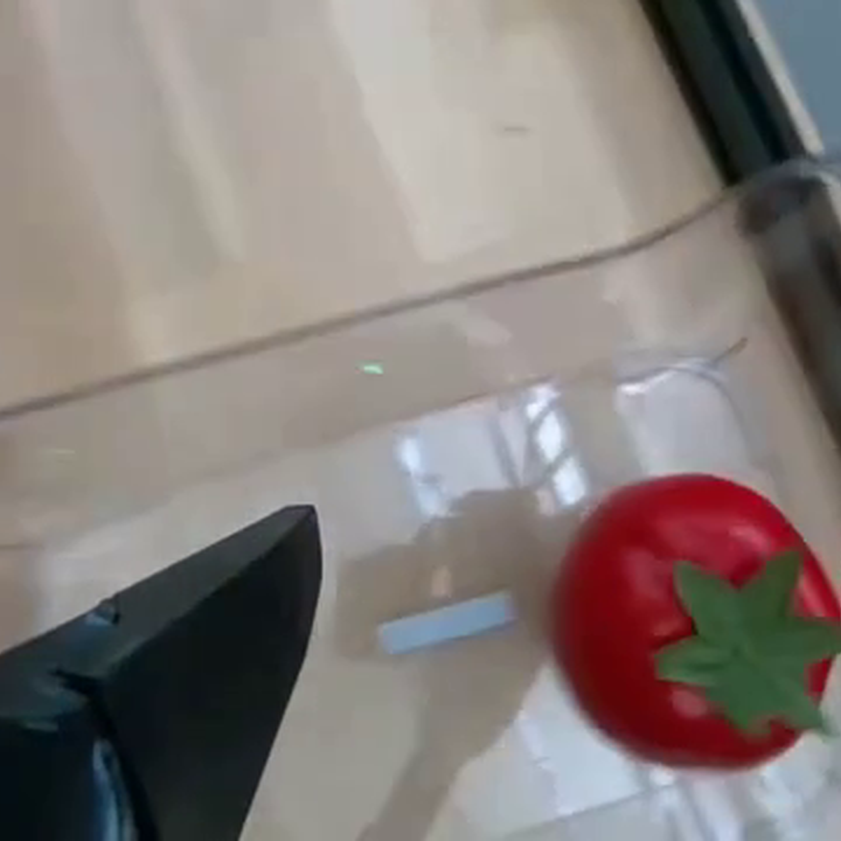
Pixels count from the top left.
Could you work out the full three-part move from my fingertips to the green leafy cap, in mm? A rough figure will do.
Right 44 mm, then down 51 mm, then forward 42 mm.
Relative to my gripper, is the red tomato located at (678, 517) on the left or the right?
Right.
How far forward must the end effector still travel before its fingertips draw even with the red tomato located at (678, 517), in mm? A rough figure will do.
61 mm.
